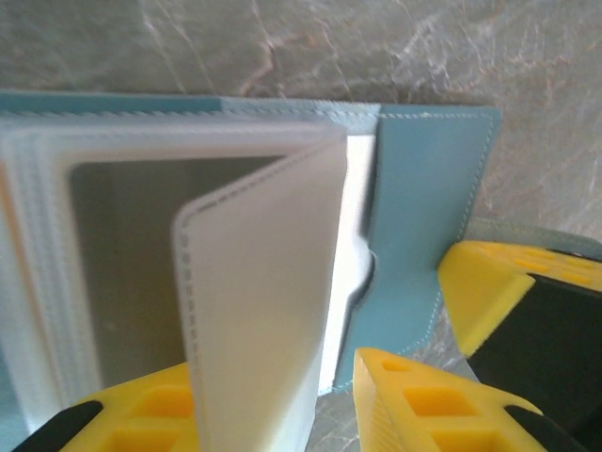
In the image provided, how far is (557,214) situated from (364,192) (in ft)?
0.464

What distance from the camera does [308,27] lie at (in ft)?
0.280

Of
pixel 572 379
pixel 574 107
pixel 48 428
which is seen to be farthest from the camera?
pixel 574 107

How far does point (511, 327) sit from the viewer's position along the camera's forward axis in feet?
0.367

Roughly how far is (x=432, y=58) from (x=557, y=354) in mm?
92

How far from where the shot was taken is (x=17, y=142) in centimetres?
6.2

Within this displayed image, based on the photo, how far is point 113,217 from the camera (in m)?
0.074

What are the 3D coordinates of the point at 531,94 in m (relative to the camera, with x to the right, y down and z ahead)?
(0.089, -0.050, 0.139)

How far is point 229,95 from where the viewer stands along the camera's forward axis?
83 mm

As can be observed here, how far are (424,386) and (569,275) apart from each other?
0.077 meters

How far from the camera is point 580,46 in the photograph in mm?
141

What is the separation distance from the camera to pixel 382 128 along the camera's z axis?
0.105 metres

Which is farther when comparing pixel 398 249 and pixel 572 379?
pixel 398 249

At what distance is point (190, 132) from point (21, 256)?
0.040m

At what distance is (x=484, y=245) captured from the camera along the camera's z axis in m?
0.140

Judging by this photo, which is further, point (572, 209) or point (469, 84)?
point (572, 209)

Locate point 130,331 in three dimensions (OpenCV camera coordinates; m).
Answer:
(-0.040, 0.025, 0.088)
